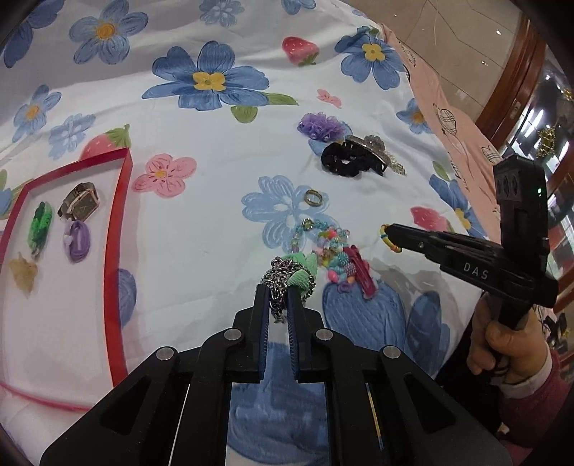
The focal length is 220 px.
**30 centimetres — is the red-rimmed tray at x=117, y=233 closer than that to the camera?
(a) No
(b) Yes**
(b) Yes

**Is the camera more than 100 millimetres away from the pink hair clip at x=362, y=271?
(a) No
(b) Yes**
(b) Yes

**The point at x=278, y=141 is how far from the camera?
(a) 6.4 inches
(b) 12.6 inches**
(b) 12.6 inches

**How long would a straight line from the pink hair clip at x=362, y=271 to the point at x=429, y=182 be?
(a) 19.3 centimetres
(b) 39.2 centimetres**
(b) 39.2 centimetres

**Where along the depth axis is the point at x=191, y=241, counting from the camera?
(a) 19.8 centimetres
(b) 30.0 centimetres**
(a) 19.8 centimetres

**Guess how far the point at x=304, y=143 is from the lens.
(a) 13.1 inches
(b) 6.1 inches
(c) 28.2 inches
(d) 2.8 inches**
(a) 13.1 inches

